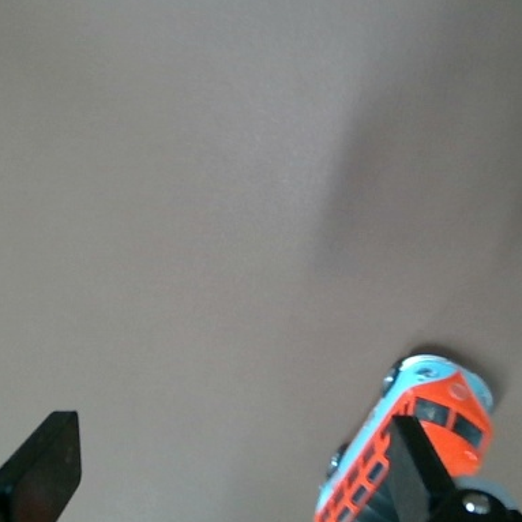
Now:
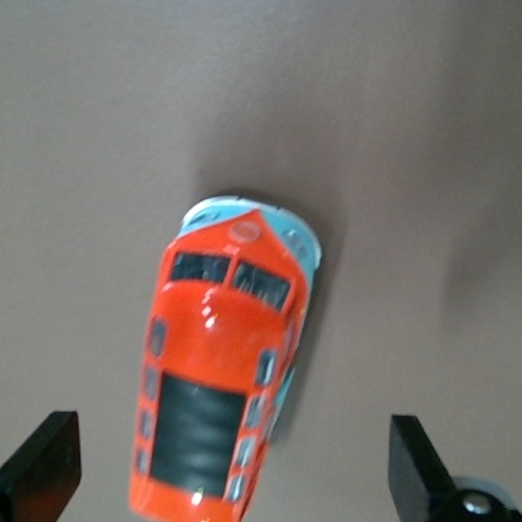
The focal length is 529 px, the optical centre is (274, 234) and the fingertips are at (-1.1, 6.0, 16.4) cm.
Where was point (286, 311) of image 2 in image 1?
[482, 450]
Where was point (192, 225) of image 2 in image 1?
[420, 376]
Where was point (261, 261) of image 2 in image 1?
[468, 415]
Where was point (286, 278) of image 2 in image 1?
[482, 429]
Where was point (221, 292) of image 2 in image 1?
[445, 433]
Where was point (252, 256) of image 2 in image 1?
[463, 411]
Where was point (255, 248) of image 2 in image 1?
[464, 405]
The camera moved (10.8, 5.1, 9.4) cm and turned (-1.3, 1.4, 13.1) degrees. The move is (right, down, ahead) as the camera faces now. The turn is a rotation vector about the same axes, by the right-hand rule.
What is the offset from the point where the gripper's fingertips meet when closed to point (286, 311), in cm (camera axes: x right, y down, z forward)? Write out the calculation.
Same point in image 1: (482, 450)
Lens distortion: small
Without the rotation = (482, 450) rotated by (1.3, -1.4, -13.1) degrees = (507, 384)
Shift in x = 507 - 286 = 221 px
Pixels from centre = 507 - 274 = 233 px
Depth = (focal length * move right - pixels from centre * move ahead) / shift = (529 * 10.8 - 233 * 9.4) / 221 = (5713.2 - 2190.2) / 221 = 3523 / 221 = 15.9 cm
Right of the camera = (x - centre x) * depth / focal length = (286 - 274) * 15.9 / 529 = 0.4 cm
Down from the camera = (y - centre y) * depth / focal length = (311 - 234) * 15.9 / 529 = 2.3 cm
Offset = (right, down, depth) - fingertips = (0.4, 2.3, 15.9) - (-1.1, 6.0, 16.4) = (1.5, -3.7, -0.5) cm
Would closing now pinch that exact spot? no
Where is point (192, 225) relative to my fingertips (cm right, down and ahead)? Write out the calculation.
Same point in image 1: (420, 376)
Lens distortion: small
Without the rotation = (420, 376) rotated by (1.3, -1.4, -13.1) degrees = (432, 328)
Shift in x = 432 - 192 = 240 px
Pixels from centre = 432 - 274 = 158 px
Depth = (focal length * move right - pixels from centre * move ahead) / shift = (529 * 10.8 - 158 * 9.4) / 240 = (5713.2 - 1485.2) / 240 = 4228 / 240 = 17.6 cm
Right of the camera = (x - centre x) * depth / focal length = (192 - 274) * 17.6 / 529 = -2.7 cm
Down from the camera = (y - centre y) * depth / focal length = (225 - 234) * 17.6 / 529 = -0.3 cm
Offset = (right, down, depth) - fingertips = (-2.7, -0.3, 17.6) - (-1.1, 6.0, 16.4) = (-1.6, -6.3, 1.2) cm
Would closing now pinch that exact spot? no
